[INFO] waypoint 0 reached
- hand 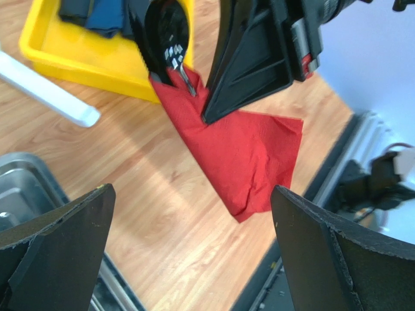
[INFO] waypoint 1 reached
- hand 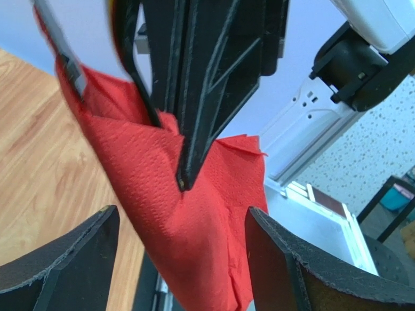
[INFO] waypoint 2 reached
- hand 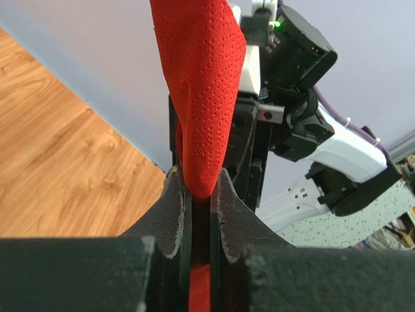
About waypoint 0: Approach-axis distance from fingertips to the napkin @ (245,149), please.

about 10.0 centimeters

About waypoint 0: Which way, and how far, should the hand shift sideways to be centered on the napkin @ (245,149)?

right: 5.0 centimeters

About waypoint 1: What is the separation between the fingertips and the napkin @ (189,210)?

about 1.1 centimeters

